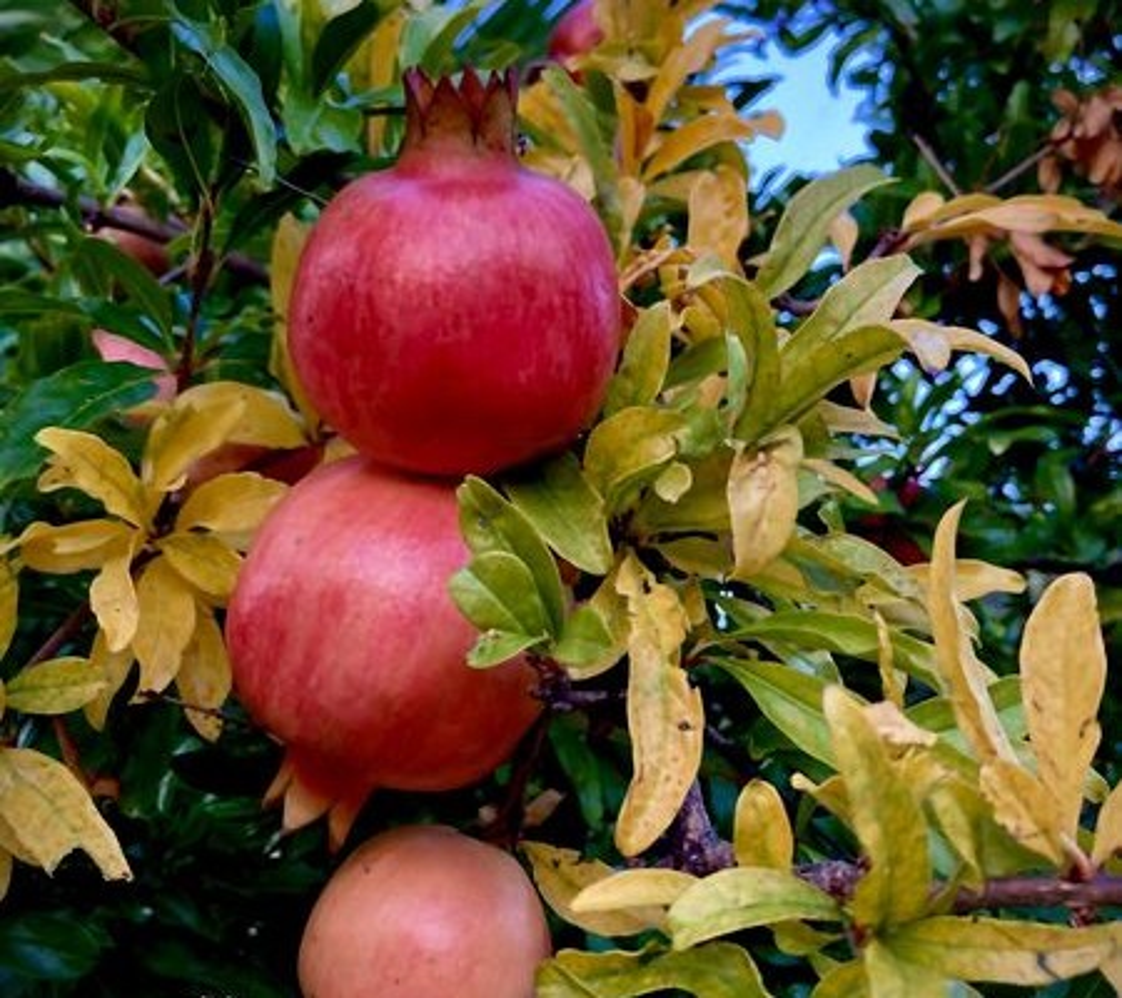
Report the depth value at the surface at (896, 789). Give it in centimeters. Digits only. 48.7
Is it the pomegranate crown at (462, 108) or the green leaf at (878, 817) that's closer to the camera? green leaf
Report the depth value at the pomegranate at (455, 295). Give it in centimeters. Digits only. 56.7
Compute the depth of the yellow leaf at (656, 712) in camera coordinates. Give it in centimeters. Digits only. 54.2
